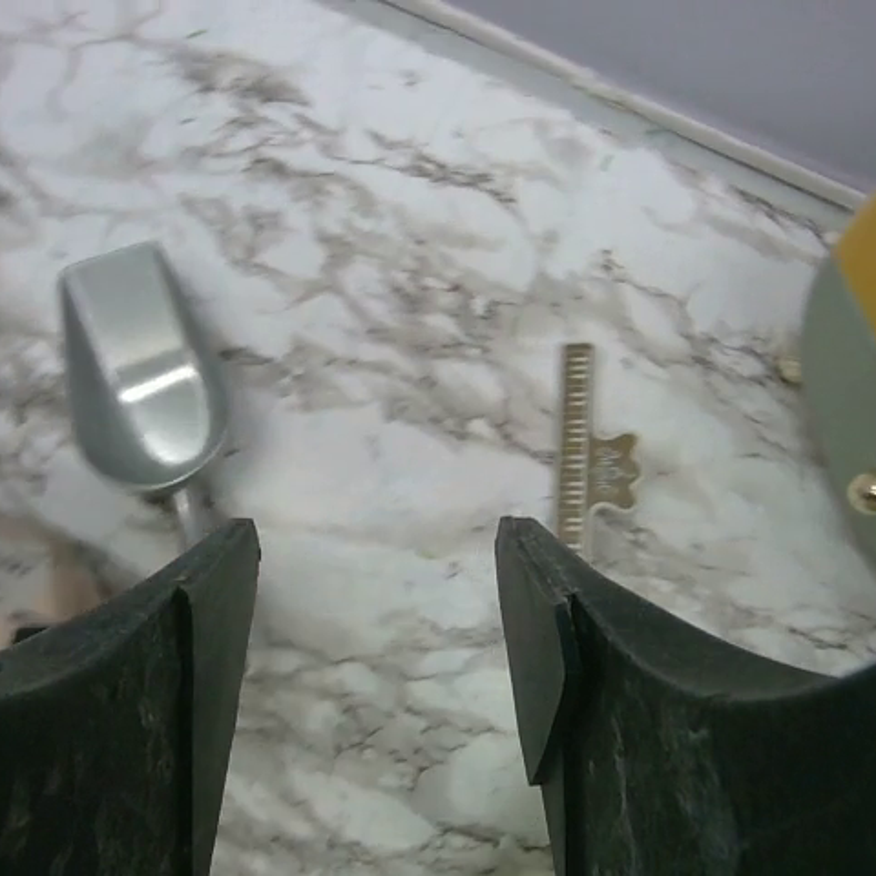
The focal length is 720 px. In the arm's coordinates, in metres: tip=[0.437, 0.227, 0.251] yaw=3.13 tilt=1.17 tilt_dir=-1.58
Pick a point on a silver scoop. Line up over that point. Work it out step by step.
Silver scoop: at (145, 384)
Going straight down, the gripper lands at: (392, 606)
Offset right in the picture ≈ -0.137 m
Offset up in the picture ≈ 0.120 m
Picture right, in the arm's axes = (cos(yaw), sin(yaw)) = (cos(3.13), sin(3.13)) = (-1.000, 0.012)
Picture up, in the arm's axes = (-sin(yaw), cos(yaw)) = (-0.012, -1.000)
Move = offset right × picture right + offset up × picture up = -0.137 × (-1.000, 0.012) + 0.120 × (-0.012, -1.000) = (0.136, -0.122) m
Goal = tip + move = (0.437, 0.227) + (0.136, -0.122) = (0.573, 0.105) m
Distance to move = √(0.136² + (-0.122)²) = 0.183 m
Lined up to begin with (within 0.02 m)? 0.183 ≥ 0.02, so no
